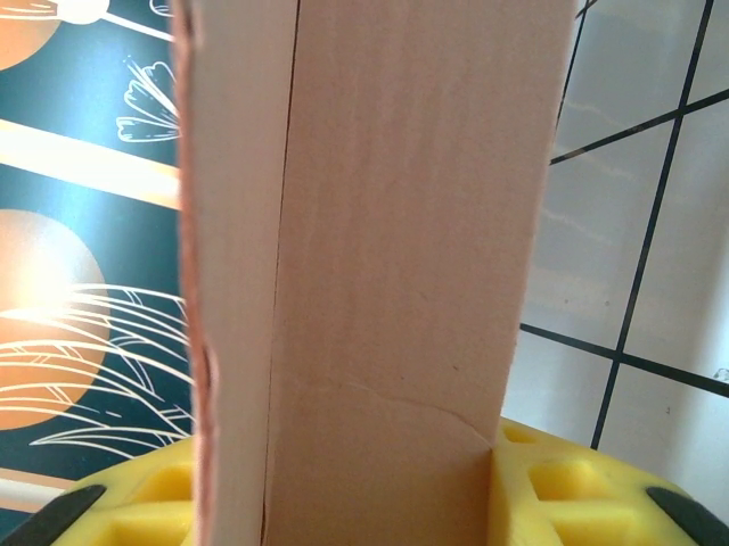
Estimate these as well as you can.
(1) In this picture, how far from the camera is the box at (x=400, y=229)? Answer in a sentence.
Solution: It's about 0.065 metres away.
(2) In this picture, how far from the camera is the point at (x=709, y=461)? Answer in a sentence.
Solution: It's about 0.131 metres away.
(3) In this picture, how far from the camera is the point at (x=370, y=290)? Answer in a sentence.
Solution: It's about 0.066 metres away.
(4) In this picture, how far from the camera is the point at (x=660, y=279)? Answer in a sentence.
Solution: It's about 0.166 metres away.
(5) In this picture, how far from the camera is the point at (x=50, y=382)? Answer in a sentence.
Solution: It's about 0.472 metres away.
